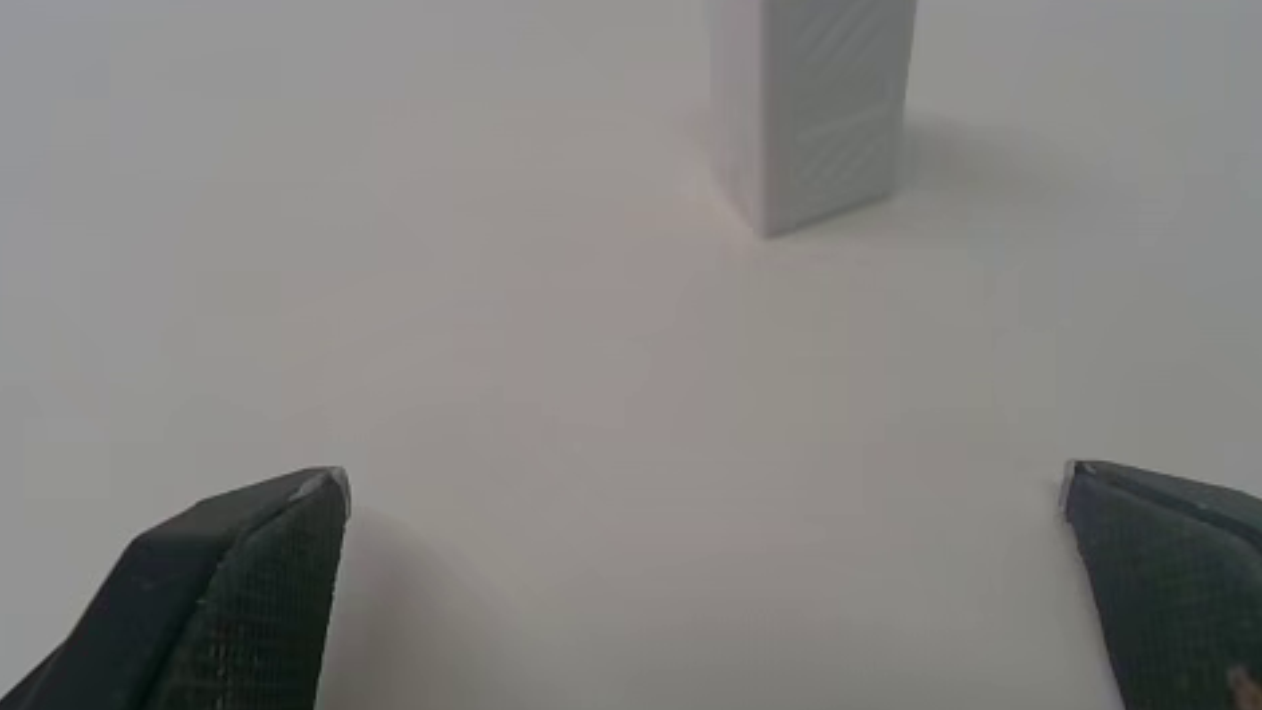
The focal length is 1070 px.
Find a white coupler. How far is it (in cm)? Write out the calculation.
Location: (818, 54)
Opposite edges: (707, 68), (910, 57)
Span in the image = √((910 − 707)² + (68 − 57)²) = 203 px
True span ≈ 2.4 cm
Depth = focal length × true span ÷ span in the image = 1070 × 2.4 ÷ 203 = 12.7 cm
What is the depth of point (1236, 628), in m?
0.072
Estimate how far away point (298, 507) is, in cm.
8.8
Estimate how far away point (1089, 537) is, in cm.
9.4
